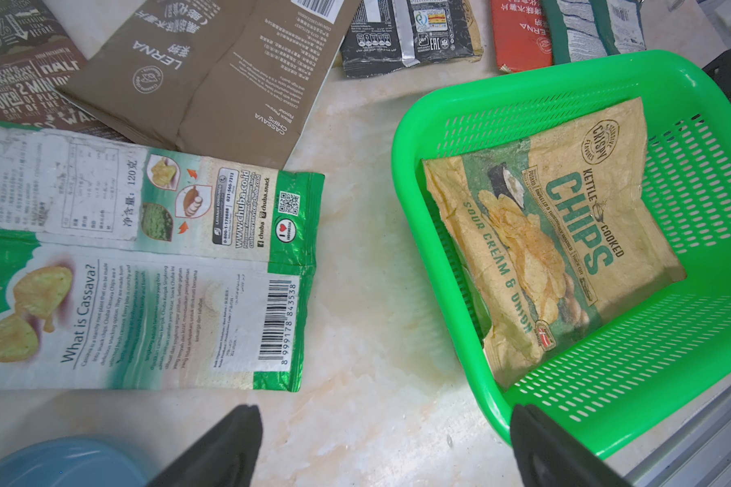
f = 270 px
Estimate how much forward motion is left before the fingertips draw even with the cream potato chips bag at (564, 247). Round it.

19 cm

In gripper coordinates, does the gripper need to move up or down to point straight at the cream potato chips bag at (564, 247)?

down

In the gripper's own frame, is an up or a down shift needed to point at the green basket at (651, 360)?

down

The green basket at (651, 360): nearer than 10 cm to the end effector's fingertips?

no

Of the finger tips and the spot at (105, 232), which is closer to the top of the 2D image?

the spot at (105, 232)

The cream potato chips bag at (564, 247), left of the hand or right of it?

right

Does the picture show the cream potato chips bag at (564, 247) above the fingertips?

yes

